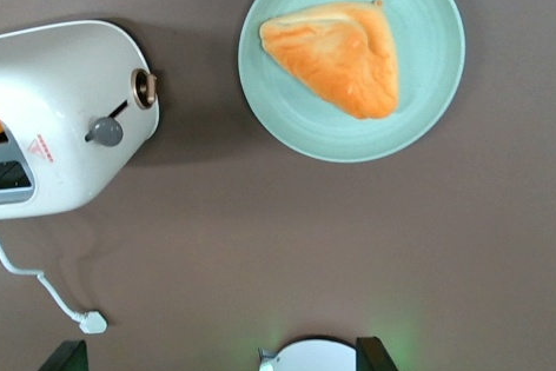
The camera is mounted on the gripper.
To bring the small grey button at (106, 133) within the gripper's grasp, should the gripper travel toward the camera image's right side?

no

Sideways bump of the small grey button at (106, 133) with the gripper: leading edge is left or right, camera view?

left

